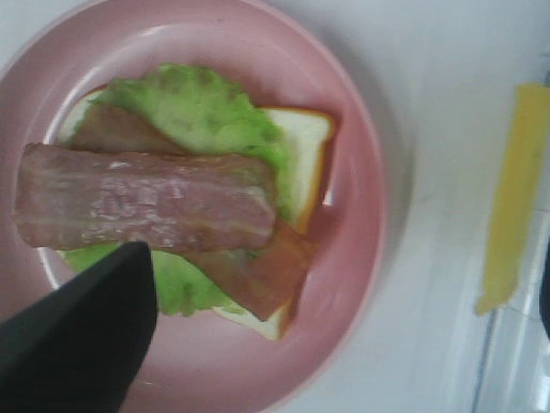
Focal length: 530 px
Prompt: How far are the pincers' tips from the bread slice located at 307,129? Roughly is fine.
Response: approx 13 cm

Prompt: Measure the sideways offset of the plate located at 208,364 from the jaws. Roughly is fine.
Response: My estimate is 6 cm to the left.

Prompt: vertical distance from gripper axis to the plate (tool frame)? Roughly is fine.
Response: About 13 cm down.

Prompt: would 6 cm of forward travel leave the gripper short of the plate
Response: yes

